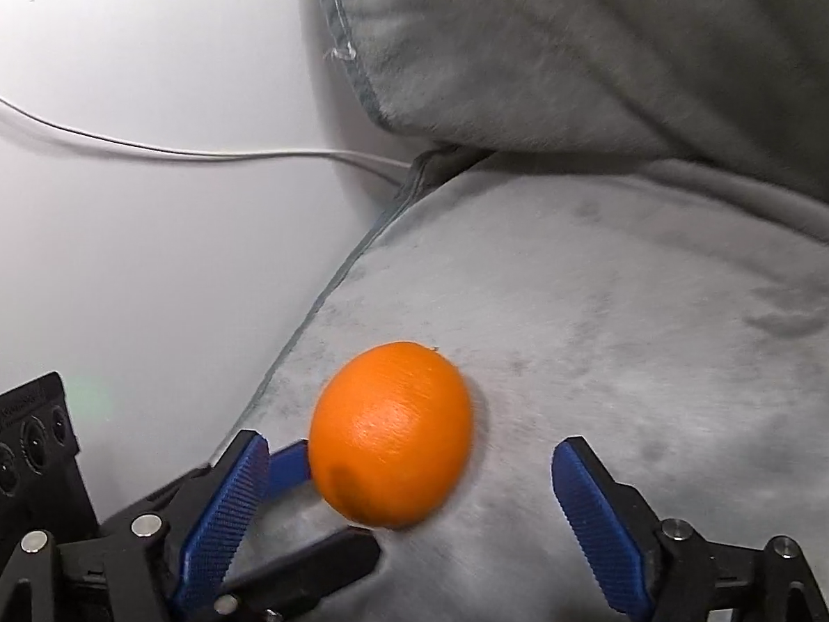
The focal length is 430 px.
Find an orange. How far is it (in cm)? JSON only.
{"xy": [389, 444], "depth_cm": 14.3}
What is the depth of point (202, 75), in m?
0.203
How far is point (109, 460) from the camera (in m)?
0.245
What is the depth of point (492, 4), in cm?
15.9
